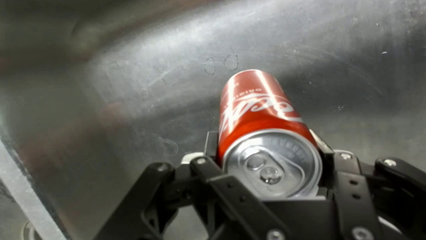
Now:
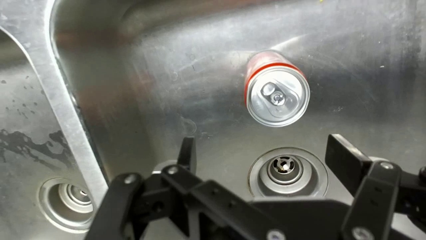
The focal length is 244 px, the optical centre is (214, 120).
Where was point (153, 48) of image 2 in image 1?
[115, 64]
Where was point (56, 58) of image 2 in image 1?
out of view
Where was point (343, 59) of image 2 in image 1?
[336, 49]
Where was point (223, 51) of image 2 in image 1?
[194, 58]
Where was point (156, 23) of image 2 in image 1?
[114, 35]
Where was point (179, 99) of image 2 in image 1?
[154, 118]
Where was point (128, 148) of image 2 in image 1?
[95, 184]
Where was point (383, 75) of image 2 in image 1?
[386, 62]
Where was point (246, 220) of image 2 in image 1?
on the gripper
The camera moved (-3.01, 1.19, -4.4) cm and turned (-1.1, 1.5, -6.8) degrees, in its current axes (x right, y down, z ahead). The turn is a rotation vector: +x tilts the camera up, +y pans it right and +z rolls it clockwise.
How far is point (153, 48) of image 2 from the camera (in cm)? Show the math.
Match in image 1: (115, 64)
Lens distortion: small
Corrected for the turn = (115, 64) rotated by (1.1, -1.5, 6.8) degrees = (115, 47)
Parallax in x = 115 - 153 = -38 px
Pixels from centre = 115 - 214 = -99 px
Depth = (focal length × move right - pixels from centre × move ahead) / parallax = (244 × (-3.01) - (-99) × (-4.4)) / (-38) = (-734.44 - 435.6) / (-38) = -1170.04 / (-38) = 30.8 cm
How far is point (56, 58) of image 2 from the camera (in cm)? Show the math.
Match in image 1: out of view, so can't triangulate
Depth by eye ≈ 19.5 cm
